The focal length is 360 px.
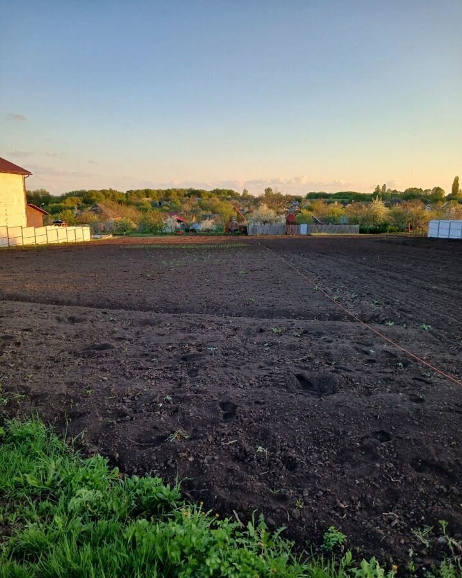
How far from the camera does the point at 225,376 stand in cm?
451

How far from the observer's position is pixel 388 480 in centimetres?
272

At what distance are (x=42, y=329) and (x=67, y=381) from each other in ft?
8.16

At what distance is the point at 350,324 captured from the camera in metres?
6.81

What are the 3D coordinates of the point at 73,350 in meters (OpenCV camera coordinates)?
(-2.30, 0.90, 5.30)

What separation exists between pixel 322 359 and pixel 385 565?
3.01 metres

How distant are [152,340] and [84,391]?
193 cm

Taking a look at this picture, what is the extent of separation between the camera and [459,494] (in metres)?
2.61

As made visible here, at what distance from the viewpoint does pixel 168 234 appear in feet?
153

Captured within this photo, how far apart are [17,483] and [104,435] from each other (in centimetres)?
76

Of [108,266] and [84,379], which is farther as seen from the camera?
[108,266]

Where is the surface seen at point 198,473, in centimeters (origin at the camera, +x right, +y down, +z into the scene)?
(-25, 143, 281)

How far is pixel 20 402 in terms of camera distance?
3.78m

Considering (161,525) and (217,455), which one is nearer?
(161,525)

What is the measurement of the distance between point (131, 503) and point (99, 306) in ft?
21.5

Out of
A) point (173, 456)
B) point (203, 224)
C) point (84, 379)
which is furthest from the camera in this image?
point (203, 224)

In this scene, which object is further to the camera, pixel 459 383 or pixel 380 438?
pixel 459 383

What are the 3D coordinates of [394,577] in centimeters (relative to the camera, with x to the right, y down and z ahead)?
(91, 160, 203)

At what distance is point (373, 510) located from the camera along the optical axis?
2.47 meters

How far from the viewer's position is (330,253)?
2225 cm

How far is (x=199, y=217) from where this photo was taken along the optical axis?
60.9 meters

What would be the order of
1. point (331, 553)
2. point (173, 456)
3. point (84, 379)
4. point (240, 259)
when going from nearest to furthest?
point (331, 553)
point (173, 456)
point (84, 379)
point (240, 259)

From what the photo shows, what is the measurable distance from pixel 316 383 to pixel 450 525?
6.75 ft
